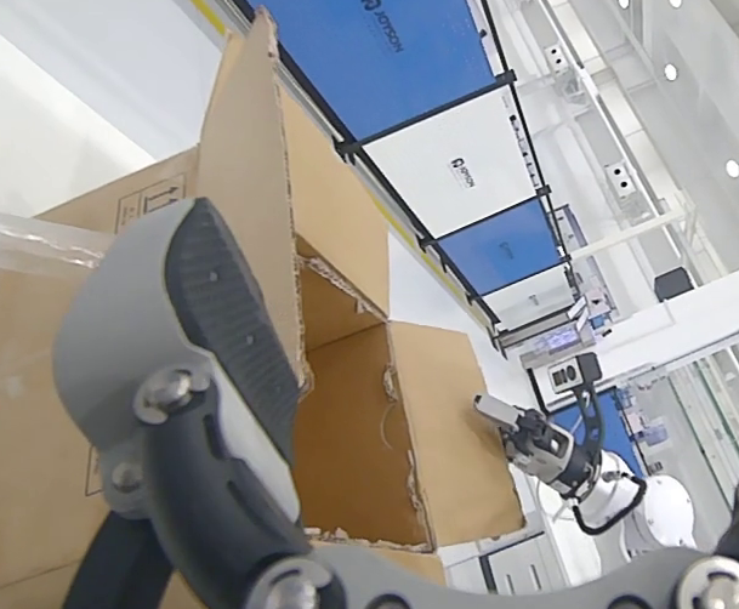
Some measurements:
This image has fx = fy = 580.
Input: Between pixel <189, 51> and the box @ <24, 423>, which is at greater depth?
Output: pixel <189, 51>
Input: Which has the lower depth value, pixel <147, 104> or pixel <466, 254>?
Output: pixel <147, 104>
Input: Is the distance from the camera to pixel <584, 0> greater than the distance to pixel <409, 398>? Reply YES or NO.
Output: YES
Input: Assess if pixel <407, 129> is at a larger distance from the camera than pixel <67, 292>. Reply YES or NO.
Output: YES
